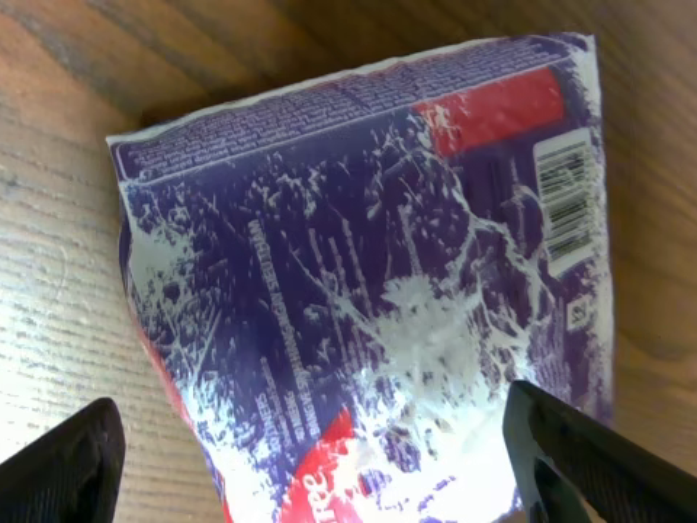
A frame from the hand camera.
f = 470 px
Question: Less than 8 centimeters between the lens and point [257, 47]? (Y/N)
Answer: N

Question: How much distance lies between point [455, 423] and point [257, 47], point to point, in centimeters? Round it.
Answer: 11 centimeters

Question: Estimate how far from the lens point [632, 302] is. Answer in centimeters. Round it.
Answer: 23 centimeters

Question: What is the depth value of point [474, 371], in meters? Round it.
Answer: 0.11 meters

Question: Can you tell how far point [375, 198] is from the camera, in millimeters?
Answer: 98 millimeters

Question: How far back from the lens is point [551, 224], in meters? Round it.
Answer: 0.12 meters

